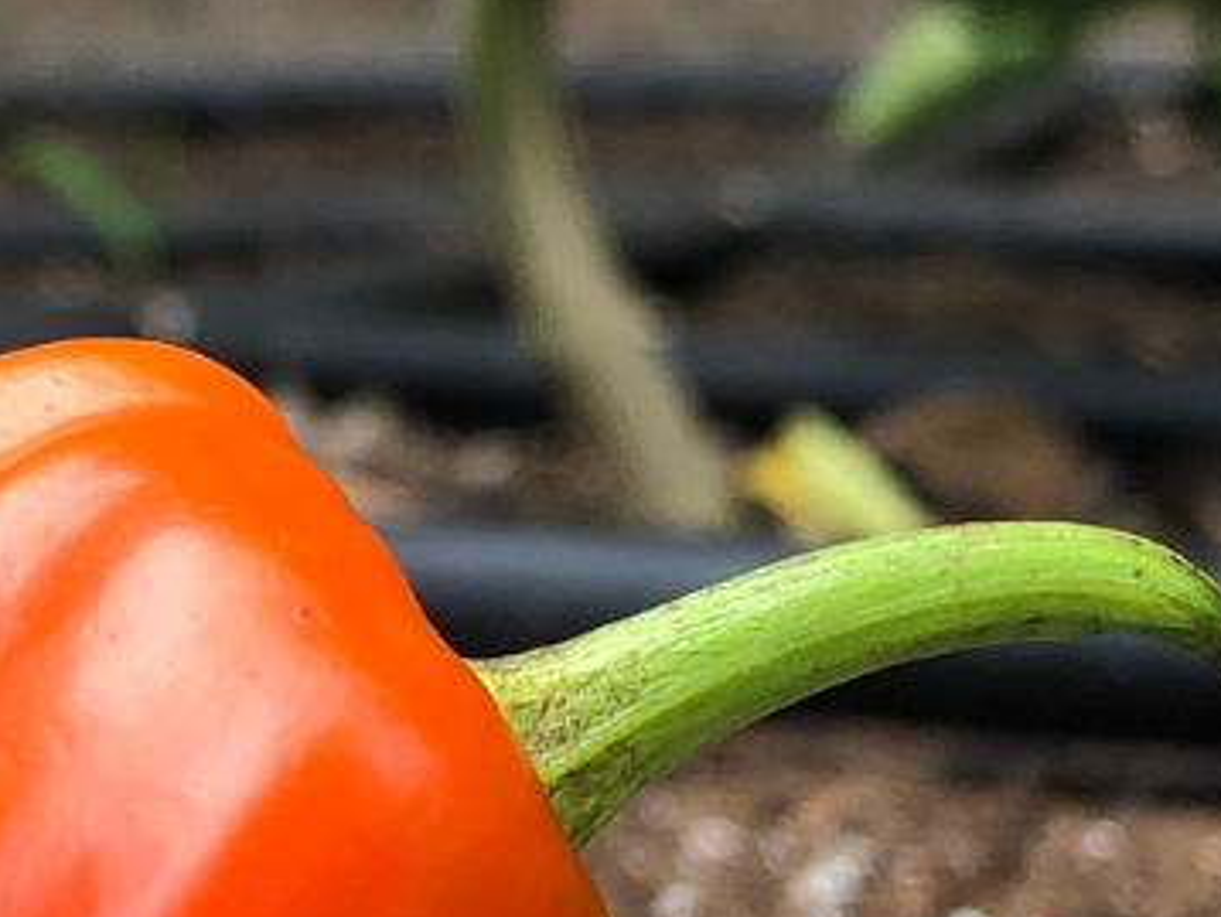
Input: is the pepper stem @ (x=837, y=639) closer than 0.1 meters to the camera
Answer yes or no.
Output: no
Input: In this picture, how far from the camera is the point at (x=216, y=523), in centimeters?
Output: 27.1 centimeters
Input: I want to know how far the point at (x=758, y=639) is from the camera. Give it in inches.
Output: 10.9 inches
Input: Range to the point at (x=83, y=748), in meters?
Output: 0.265 meters
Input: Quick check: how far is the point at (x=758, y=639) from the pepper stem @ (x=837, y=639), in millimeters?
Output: 4 millimeters
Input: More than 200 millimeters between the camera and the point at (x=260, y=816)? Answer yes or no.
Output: yes
